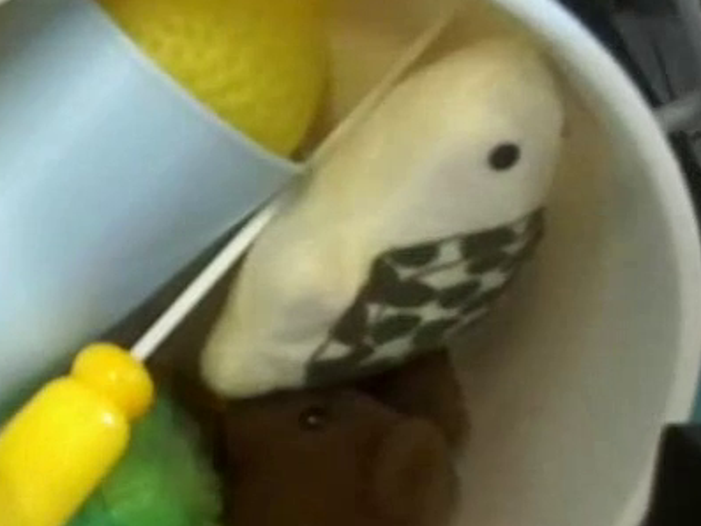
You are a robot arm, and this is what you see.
distance the brown toy near (327, 503) to the yellow knife near (52, 477) (cm) = 4.9
additional distance the white-and-teal pot near (567, 473) beyond the bird toy near (391, 219) (cm) = 3.1
spatial distance the white-and-teal pot near (567, 473) to the bird toy near (391, 219) (cm) = 5.5
measured depth of the light-blue cup near (55, 212) (cm) = 17.4
